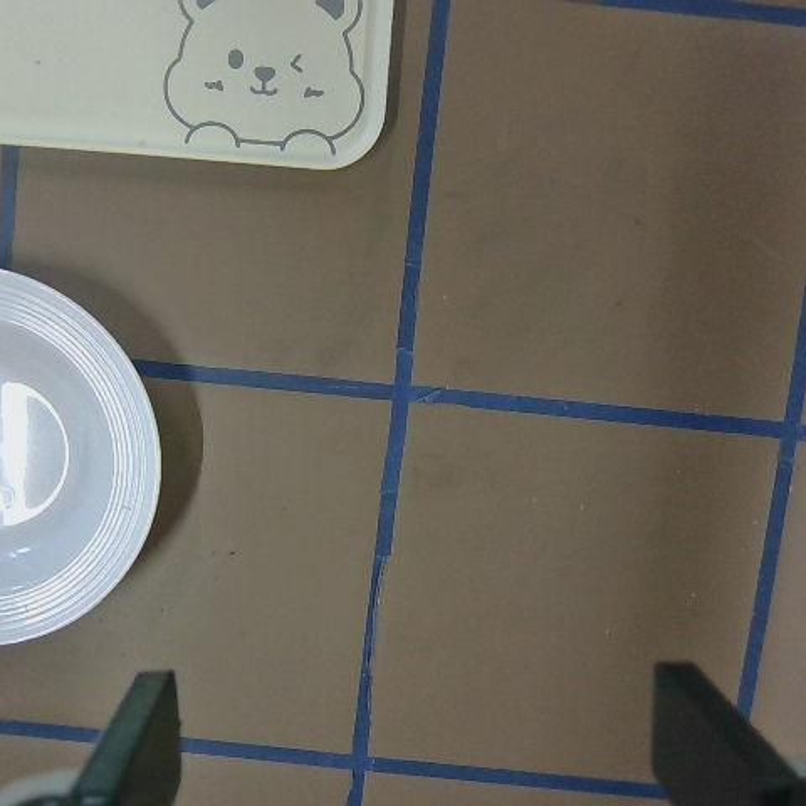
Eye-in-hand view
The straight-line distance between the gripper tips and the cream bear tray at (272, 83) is 38.6 centimeters.
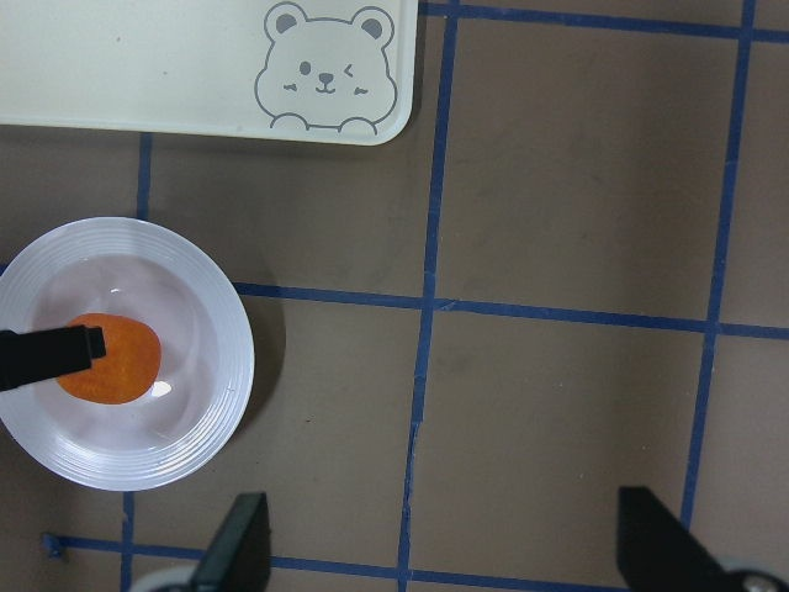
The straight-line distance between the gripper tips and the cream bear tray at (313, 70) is 39.9 centimeters.
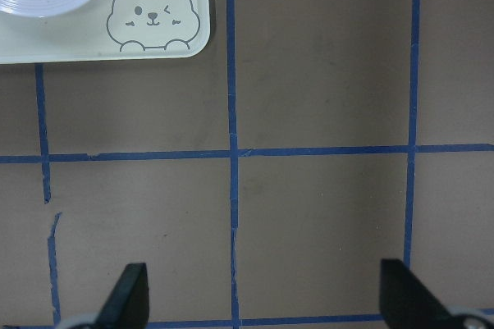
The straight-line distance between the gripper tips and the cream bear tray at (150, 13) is 39.6 centimeters.
